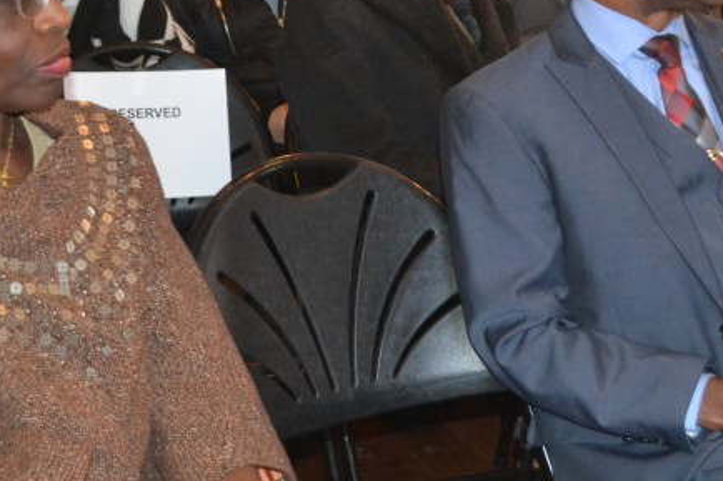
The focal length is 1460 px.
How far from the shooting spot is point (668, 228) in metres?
2.31

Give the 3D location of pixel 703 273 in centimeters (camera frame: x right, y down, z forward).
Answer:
(54, 5, 230)

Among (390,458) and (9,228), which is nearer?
(9,228)

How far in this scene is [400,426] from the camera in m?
4.15

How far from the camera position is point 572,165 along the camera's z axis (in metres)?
2.33

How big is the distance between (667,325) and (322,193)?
608mm

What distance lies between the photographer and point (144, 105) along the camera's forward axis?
119 inches

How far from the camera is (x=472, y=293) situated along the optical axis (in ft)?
7.59

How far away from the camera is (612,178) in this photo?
2.33 meters

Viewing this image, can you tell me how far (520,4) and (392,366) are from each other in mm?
2408

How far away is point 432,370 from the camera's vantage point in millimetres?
2484

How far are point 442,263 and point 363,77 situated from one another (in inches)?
40.0

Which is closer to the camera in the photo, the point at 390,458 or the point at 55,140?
the point at 55,140

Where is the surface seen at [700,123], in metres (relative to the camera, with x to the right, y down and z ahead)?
(0.57, -0.20, 2.45)

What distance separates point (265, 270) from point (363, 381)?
25 cm

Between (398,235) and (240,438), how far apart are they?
59cm

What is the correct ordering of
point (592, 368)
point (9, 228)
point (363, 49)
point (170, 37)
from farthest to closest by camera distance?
point (170, 37) → point (363, 49) → point (592, 368) → point (9, 228)

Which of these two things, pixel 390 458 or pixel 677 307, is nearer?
pixel 677 307

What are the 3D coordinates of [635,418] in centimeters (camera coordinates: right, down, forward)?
(41, 27, 219)

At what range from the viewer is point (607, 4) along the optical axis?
99.2 inches

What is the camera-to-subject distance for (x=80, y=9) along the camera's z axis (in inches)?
163

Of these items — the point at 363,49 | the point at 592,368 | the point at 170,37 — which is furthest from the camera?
the point at 170,37

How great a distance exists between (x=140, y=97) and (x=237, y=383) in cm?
109
